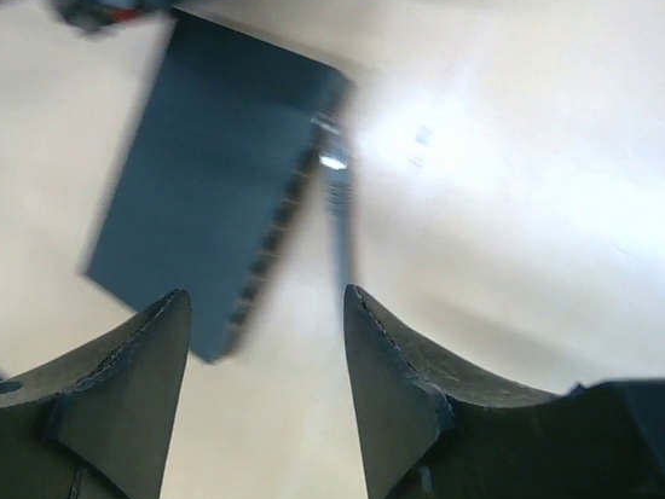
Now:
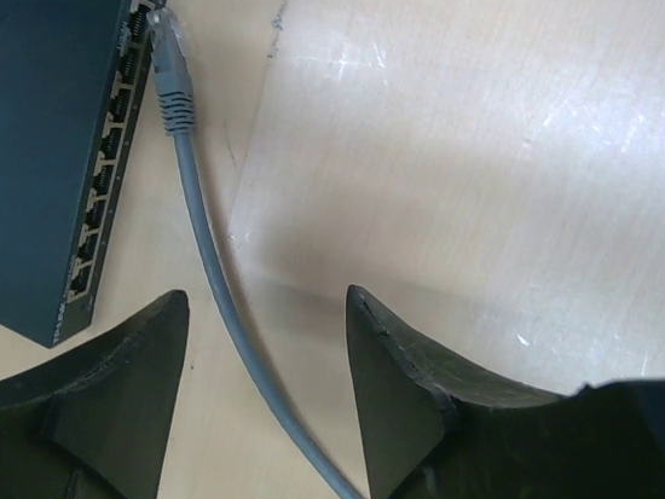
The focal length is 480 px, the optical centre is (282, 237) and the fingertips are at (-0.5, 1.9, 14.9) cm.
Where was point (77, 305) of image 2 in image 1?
[233, 333]
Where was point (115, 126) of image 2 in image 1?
[288, 202]
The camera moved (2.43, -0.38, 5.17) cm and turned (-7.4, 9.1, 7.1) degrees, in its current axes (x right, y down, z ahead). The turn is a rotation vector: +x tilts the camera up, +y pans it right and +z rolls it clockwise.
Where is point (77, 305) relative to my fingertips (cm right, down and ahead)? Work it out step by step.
Same point in image 1: (233, 333)
Lens distortion: small
Corrected for the turn = (233, 333) rotated by (7.4, -9.1, -7.1) degrees = (164, 282)
Parallax in x = 164 - 77 = 87 px
Pixels from centre = 164 - 282 = -118 px
Depth = (focal length * move right - pixels from centre * move ahead) / parallax = (480 * 2.43 - (-118) * 5.17) / 87 = (1166.4 - (-610.06)) / 87 = 1776.46 / 87 = 20.4 cm
Right of the camera = (x - centre x) * depth / focal length = (77 - 282) * 20.4 / 480 = -8.7 cm
Down from the camera = (y - centre y) * depth / focal length = (305 - 237) * 20.4 / 480 = 2.9 cm
From the fingertips = (right, down, depth) - fingertips = (-8.7, 2.9, 20.4) - (-0.5, 1.9, 14.9) = (-8.2, 1.0, 5.5) cm
Between the fingers? no
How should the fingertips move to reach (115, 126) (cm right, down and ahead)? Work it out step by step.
Same point in image 1: (288, 202)
Lens distortion: small
Corrected for the turn = (288, 202) rotated by (7.4, -9.1, -7.1) degrees = (202, 142)
Parallax in x = 202 - 115 = 87 px
Pixels from centre = 202 - 282 = -80 px
Depth = (focal length * move right - pixels from centre * move ahead) / parallax = (480 * 2.43 - (-80) * 5.17) / 87 = (1166.4 - (-413.6)) / 87 = 1580 / 87 = 18.2 cm
Right of the camera = (x - centre x) * depth / focal length = (115 - 282) * 18.2 / 480 = -6.3 cm
Down from the camera = (y - centre y) * depth / focal length = (126 - 237) * 18.2 / 480 = -4.2 cm
From the fingertips = (right, down, depth) - fingertips = (-6.3, -4.2, 18.2) - (-0.5, 1.9, 14.9) = (-5.8, -6.1, 3.3) cm
Between the fingers? no
